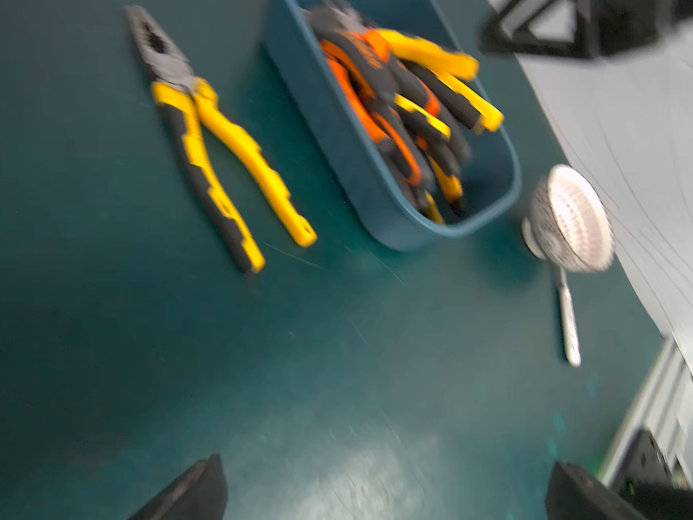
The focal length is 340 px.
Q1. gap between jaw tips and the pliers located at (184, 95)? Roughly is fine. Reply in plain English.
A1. About 243 mm.

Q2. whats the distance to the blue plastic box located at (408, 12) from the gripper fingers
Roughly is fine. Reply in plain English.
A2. Distance is 382 mm.

